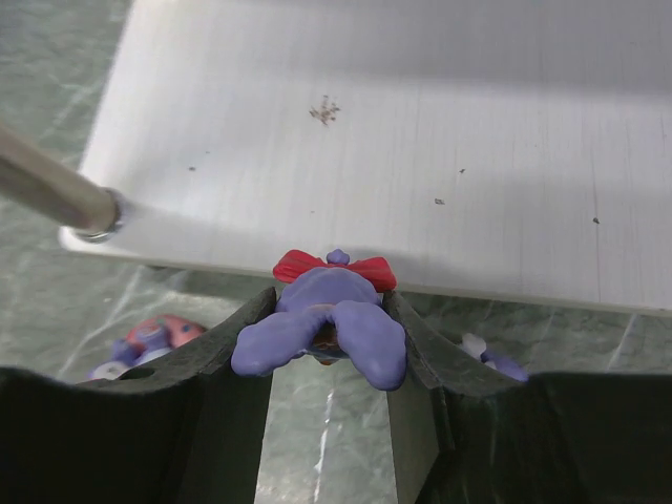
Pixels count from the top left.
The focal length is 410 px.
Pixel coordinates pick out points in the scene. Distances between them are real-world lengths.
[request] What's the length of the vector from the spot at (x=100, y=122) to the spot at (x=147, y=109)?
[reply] 2.8 cm.
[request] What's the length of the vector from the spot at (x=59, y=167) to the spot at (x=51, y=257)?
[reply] 14.0 cm.
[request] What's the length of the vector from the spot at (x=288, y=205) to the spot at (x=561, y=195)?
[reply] 13.5 cm.
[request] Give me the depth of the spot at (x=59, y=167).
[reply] 17.3 cm.
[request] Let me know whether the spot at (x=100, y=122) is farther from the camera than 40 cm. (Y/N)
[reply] N.
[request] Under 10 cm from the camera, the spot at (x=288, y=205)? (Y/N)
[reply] N.
